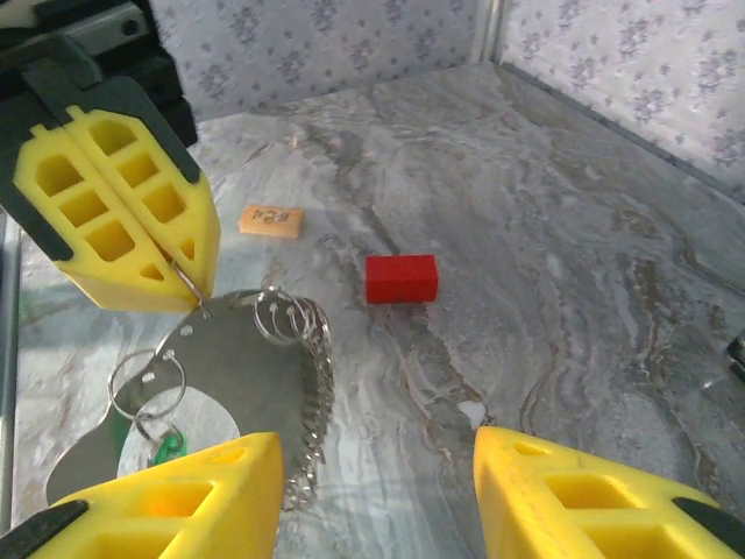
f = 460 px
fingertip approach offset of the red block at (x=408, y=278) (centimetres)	27.0
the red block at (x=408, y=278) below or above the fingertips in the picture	above
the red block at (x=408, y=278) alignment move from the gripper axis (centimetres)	2.8 right and 8.7 down
